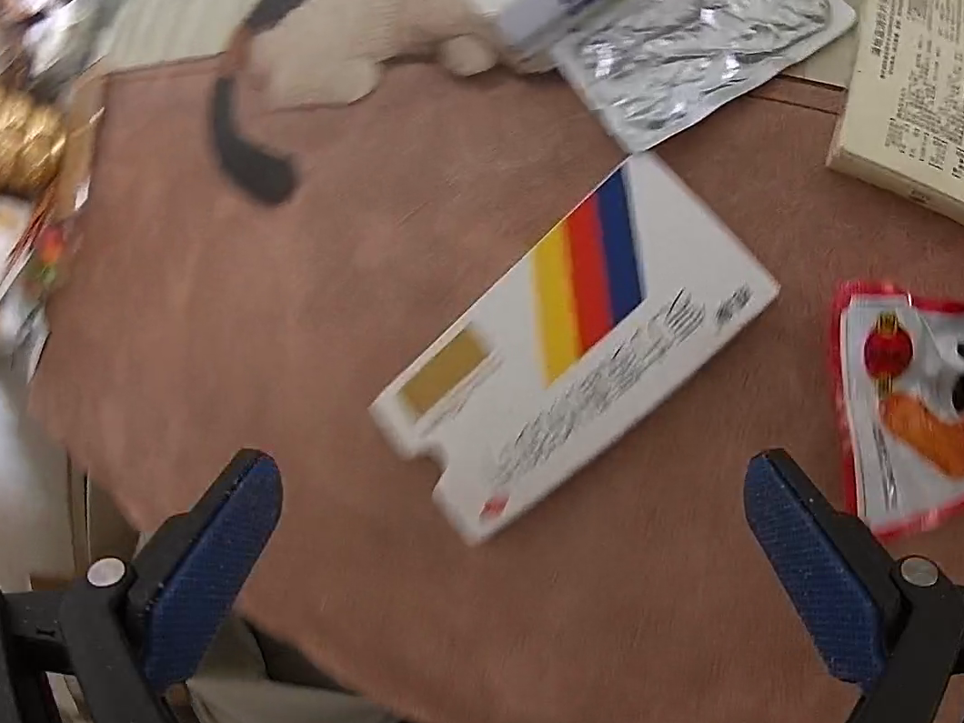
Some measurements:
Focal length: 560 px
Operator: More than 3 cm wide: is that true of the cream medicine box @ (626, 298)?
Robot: Yes.
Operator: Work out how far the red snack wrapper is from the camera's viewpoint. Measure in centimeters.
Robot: 13.0
